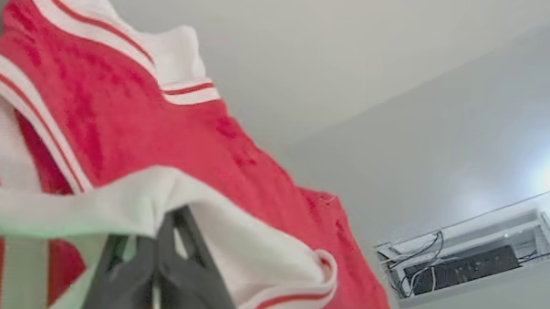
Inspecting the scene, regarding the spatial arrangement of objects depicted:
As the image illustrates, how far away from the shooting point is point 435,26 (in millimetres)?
631

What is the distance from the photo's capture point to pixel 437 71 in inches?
28.01

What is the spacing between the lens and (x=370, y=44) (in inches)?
24.66

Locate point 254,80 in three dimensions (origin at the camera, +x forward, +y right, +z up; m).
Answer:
(0.628, -0.028, 0.101)

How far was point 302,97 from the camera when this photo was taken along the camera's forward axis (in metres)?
0.688

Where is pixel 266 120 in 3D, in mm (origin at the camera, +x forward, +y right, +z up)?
(714, -14, 53)

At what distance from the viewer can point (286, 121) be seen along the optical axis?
2.388 ft

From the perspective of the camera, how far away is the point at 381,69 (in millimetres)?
676

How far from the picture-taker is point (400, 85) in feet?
2.368

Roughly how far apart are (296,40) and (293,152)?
265 mm

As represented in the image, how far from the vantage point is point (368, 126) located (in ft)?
2.609

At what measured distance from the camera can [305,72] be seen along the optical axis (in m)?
0.642

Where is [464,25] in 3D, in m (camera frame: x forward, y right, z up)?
(0.643, 0.234, 0.165)
